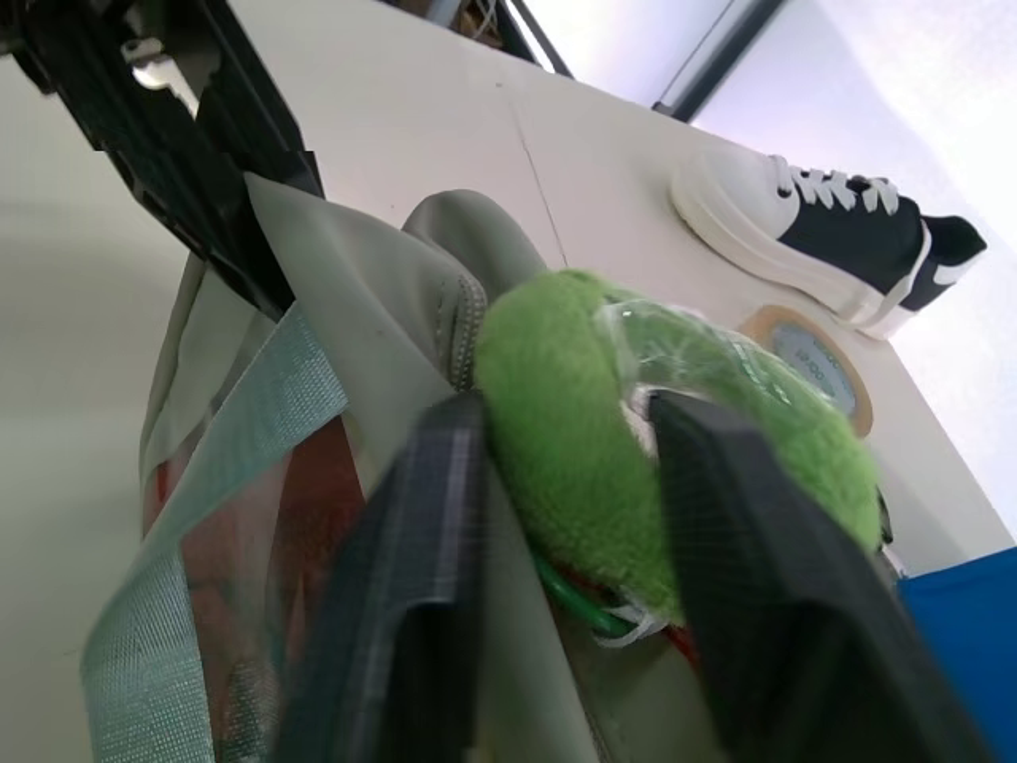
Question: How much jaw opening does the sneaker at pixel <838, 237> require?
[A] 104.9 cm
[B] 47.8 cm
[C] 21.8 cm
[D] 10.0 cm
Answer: D

